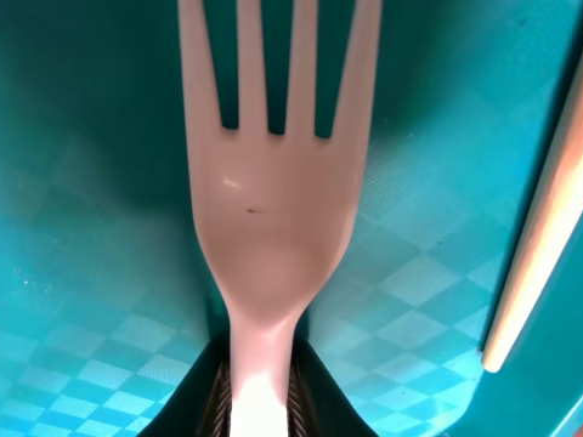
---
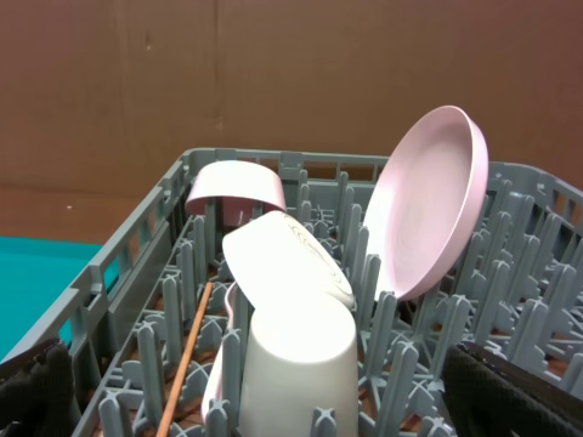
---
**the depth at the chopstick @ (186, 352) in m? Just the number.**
0.304

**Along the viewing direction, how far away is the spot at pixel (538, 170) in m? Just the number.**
0.551

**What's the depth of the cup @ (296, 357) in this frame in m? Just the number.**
0.196

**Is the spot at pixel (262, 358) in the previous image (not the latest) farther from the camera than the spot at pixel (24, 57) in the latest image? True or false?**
false

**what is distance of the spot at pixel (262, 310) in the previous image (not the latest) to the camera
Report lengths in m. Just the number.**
0.076

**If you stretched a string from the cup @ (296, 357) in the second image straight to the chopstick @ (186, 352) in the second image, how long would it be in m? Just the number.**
0.143

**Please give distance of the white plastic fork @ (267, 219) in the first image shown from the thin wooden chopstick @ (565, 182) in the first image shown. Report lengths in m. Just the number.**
0.047

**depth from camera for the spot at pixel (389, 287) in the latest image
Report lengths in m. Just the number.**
0.359

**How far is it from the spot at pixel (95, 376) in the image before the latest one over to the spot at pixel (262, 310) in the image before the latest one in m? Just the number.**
0.062

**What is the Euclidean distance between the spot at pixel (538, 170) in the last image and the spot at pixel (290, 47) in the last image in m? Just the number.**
0.370

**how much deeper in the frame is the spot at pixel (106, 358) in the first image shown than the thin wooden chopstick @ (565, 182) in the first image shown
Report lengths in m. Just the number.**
0.034

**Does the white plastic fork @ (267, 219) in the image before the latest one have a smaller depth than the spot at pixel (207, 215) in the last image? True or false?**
true

